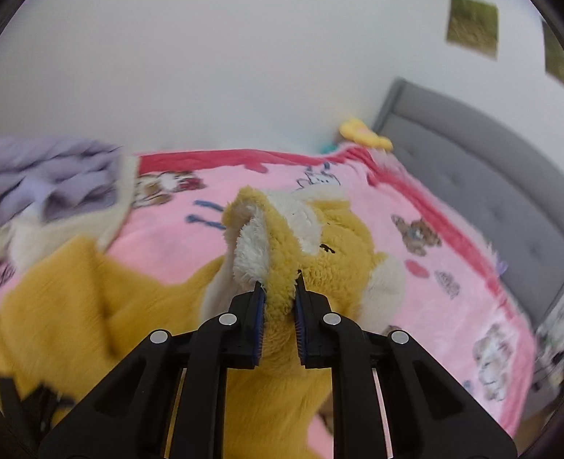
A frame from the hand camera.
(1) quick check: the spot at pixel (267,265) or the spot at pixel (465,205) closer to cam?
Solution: the spot at pixel (267,265)
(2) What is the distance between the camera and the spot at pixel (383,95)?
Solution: 1.157 meters
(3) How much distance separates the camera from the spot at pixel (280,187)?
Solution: 0.659 meters
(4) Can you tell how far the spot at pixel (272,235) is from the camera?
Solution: 0.112 meters
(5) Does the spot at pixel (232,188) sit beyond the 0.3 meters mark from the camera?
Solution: yep
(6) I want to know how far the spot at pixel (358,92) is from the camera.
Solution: 1.074 meters
